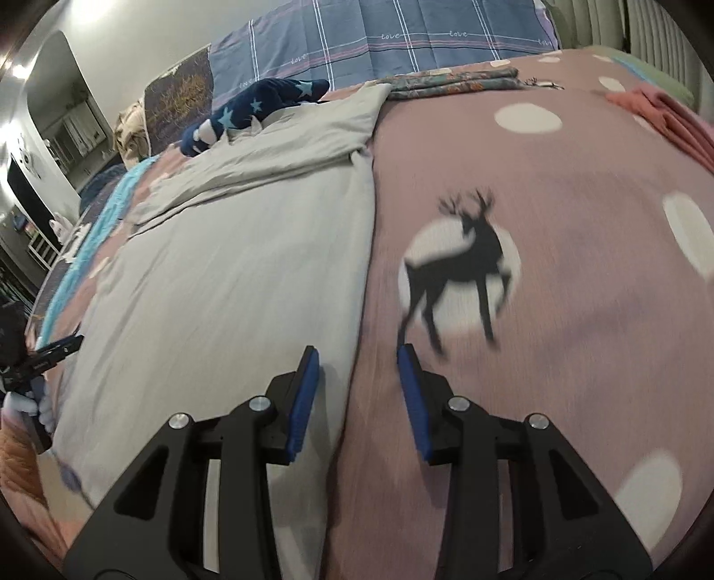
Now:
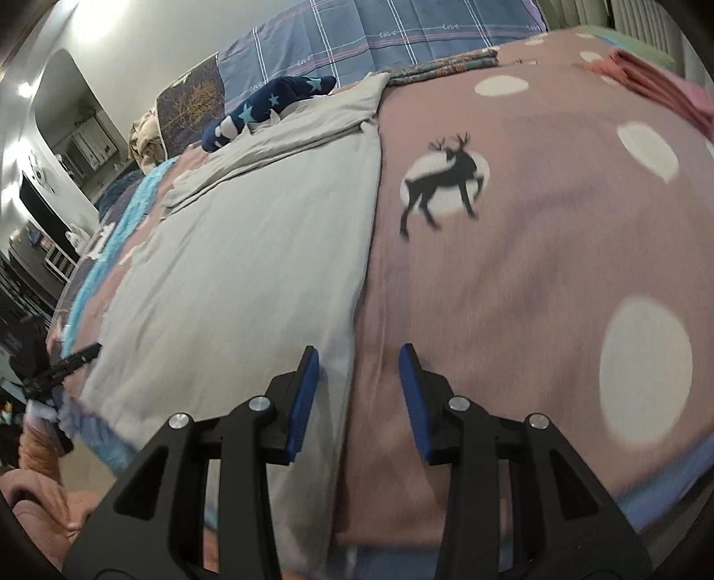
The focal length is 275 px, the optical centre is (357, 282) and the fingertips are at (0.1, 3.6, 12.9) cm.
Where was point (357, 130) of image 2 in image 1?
[346, 162]
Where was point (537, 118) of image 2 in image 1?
[576, 176]
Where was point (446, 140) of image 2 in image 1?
[461, 198]
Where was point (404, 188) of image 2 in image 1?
[404, 276]
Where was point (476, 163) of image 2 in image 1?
[501, 245]
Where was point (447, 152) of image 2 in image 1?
[463, 220]
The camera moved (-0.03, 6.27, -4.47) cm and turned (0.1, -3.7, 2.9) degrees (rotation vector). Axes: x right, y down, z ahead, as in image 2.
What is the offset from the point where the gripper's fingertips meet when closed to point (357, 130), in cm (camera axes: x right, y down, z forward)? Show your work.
Match in image 1: (346, 162)
Lens distortion: too large to triangulate
Depth ≈ 27.4 cm
Right of the camera ≈ -0.1 cm
Down from the camera ≈ -17.0 cm
From the fingertips = (right, down, depth) − fingertips = (-0.1, -17.0, 27.4) − (0.1, 3.6, 12.9) = (-0.2, -20.6, 14.5) cm
Would closing now pinch that exact spot? no
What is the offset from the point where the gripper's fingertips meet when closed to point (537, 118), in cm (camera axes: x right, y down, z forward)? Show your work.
Match in image 1: (576, 176)
Lens distortion: large, but it has little effect on this depth
Corrected for the turn = (576, 176) rotated by (-0.1, 3.7, -2.9) degrees = (600, 159)
Parallax in x = 600 − 537 = 63 px
Pixels from centre = 600 − 357 = 243 px
Depth = (focal length × move right − pixels from centre × move ahead) / parallax = (275 × (-0.03) − 243 × (-4.47)) / 63 = (-8.25 − (-1086.21)) / 63 = 1077.96 / 63 = 17.1 cm
Right of the camera ≈ 15.9 cm
Down from the camera ≈ -14.5 cm
From the fingertips = (right, down, depth) − fingertips = (15.9, -14.5, 17.1) − (0.1, 3.6, 12.9) = (15.8, -18.1, 4.2) cm
Would closing now pinch that exact spot? no
